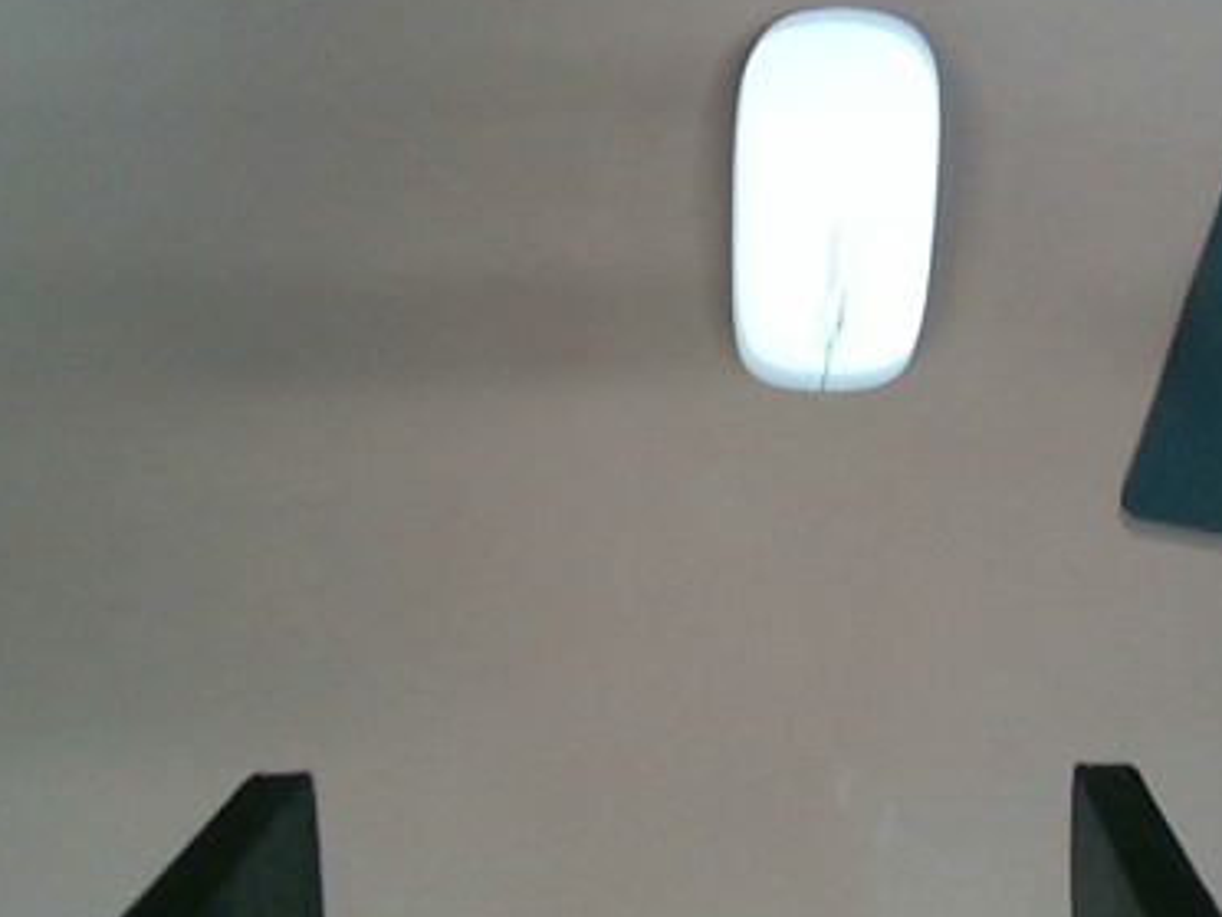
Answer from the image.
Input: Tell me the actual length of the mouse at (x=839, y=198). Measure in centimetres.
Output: 11.8
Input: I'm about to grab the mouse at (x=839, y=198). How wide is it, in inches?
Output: 2.4
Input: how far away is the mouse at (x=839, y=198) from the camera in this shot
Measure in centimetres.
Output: 37.2
